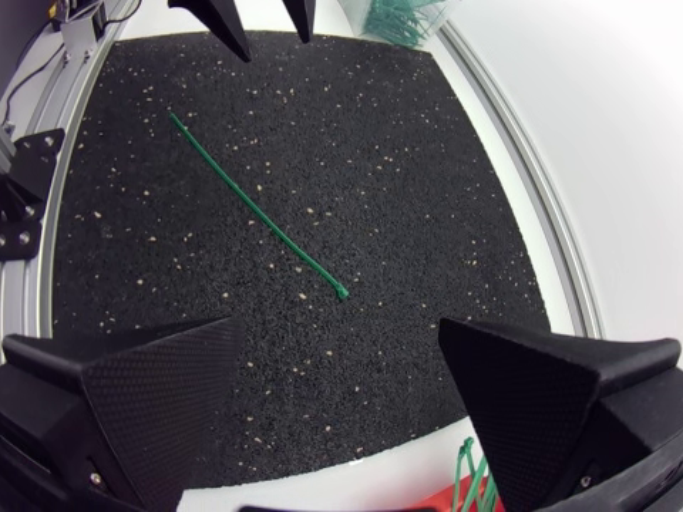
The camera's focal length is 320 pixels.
Operator: distance from camera to pixel (480, 309)?
A: 0.356 metres B: 0.240 metres
Robot: A
Operator: Find the depth of pixel (197, 229).
A: 0.295 metres B: 0.634 metres
Robot: A
Operator: the depth at pixel (407, 309)?
A: 0.330 metres B: 1.075 metres C: 0.489 metres D: 0.725 metres
Robot: A
Operator: How long would a straight line from pixel (480, 489) to pixel (332, 286) be?
A: 0.253 metres B: 0.511 metres
Robot: A
Operator: How far is pixel (299, 366) to pixel (407, 309)?
A: 0.192 metres B: 0.082 metres C: 0.294 metres D: 0.126 metres
Robot: D
Operator: distance from camera to pixel (332, 286)?
A: 0.315 metres B: 0.176 metres
Robot: A
